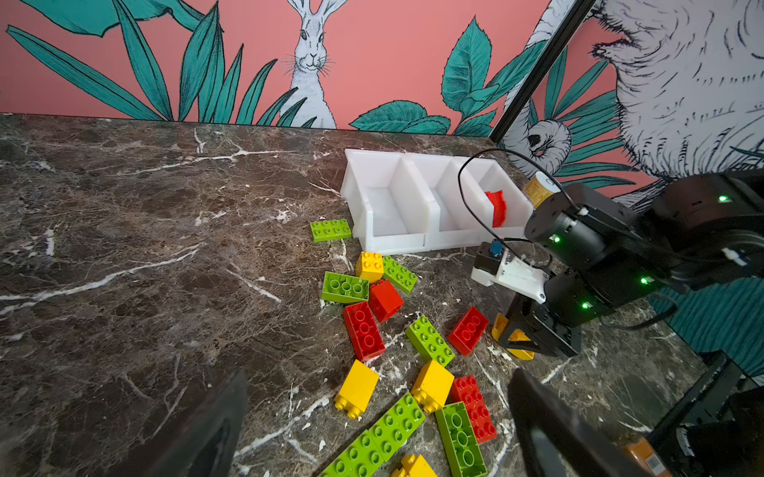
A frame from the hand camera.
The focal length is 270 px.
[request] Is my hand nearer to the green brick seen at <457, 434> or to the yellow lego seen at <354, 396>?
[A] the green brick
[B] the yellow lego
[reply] [B] the yellow lego
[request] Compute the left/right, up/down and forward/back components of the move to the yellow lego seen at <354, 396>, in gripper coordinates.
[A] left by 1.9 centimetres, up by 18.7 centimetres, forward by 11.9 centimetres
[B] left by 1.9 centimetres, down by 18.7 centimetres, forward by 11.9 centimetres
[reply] [B] left by 1.9 centimetres, down by 18.7 centimetres, forward by 11.9 centimetres
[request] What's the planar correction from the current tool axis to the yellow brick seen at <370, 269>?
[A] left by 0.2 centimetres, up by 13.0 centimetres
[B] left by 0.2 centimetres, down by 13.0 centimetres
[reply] [B] left by 0.2 centimetres, down by 13.0 centimetres
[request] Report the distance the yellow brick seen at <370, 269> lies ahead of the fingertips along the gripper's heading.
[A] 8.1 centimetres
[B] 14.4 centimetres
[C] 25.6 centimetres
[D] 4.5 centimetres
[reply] [C] 25.6 centimetres
